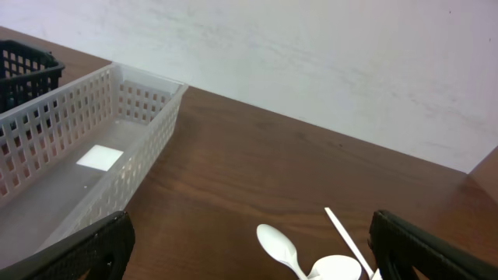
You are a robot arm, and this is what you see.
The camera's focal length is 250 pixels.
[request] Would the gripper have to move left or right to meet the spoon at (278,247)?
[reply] Right
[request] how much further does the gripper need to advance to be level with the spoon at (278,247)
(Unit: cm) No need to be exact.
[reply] 14 centimetres
